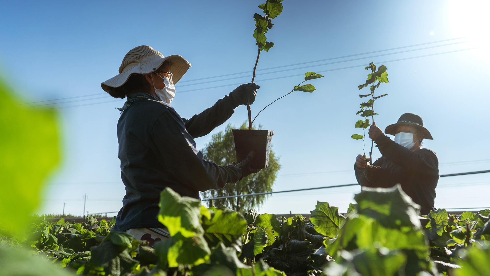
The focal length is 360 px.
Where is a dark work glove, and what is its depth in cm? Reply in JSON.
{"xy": [244, 94], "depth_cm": 169.6}
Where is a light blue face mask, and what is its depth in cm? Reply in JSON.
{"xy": [165, 90], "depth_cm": 156.2}
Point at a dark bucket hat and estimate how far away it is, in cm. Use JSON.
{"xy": [410, 123], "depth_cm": 278.7}
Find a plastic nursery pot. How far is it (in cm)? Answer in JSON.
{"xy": [253, 144], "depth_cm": 143.0}
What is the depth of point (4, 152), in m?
0.373
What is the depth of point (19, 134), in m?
0.374
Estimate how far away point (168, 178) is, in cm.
116.7
